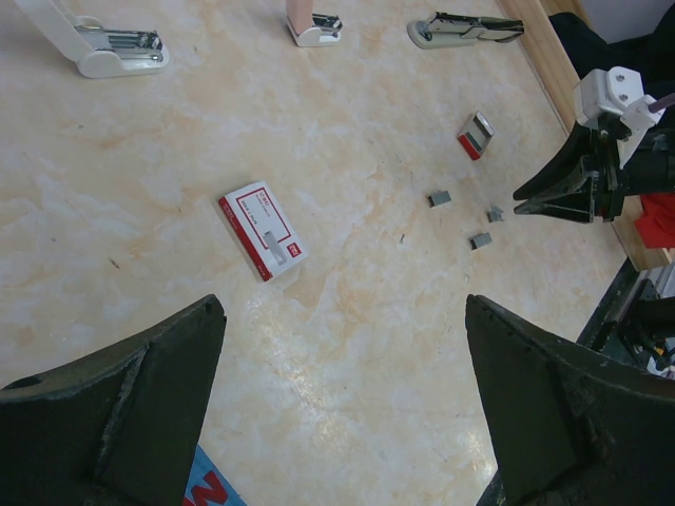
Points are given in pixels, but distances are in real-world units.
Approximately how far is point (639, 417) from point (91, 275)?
0.263 meters

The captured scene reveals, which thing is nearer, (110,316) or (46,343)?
(46,343)

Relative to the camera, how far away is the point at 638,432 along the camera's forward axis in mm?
61

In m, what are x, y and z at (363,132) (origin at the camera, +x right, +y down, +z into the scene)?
(0.021, -0.122, 0.413)

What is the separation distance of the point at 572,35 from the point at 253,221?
2.400ft

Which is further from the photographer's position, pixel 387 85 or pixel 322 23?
pixel 387 85

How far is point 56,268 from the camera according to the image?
0.231 m

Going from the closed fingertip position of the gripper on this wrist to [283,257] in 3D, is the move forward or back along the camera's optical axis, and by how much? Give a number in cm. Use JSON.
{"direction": "forward", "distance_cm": 15.4}

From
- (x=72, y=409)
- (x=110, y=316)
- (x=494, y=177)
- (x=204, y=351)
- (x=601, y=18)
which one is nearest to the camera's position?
(x=72, y=409)

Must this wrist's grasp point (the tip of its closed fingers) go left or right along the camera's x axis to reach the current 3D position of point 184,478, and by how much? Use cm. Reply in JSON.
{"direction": "left", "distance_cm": 4.5}

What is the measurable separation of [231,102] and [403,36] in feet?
0.924

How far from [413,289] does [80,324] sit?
27.0 cm

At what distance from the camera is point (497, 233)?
504mm

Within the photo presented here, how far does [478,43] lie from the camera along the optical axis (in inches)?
24.43

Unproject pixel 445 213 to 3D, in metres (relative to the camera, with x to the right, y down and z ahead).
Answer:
(0.113, -0.044, 0.454)

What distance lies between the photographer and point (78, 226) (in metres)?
0.244

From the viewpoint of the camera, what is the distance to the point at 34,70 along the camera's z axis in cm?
25.3

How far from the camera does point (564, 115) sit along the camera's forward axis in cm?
71.2

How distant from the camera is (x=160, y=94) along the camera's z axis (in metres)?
0.298

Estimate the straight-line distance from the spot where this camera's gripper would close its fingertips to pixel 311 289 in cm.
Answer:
17.9

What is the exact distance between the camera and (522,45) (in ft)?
2.337

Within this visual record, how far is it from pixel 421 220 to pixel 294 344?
0.646 ft

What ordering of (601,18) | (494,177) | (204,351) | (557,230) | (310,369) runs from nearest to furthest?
(204,351)
(310,369)
(494,177)
(557,230)
(601,18)

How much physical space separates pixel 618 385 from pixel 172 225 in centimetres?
26.6

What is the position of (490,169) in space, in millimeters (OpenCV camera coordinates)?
(194, -111, 538)

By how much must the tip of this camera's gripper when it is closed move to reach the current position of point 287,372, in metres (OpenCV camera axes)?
(-0.041, 0.066, 0.146)

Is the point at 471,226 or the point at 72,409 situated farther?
the point at 471,226
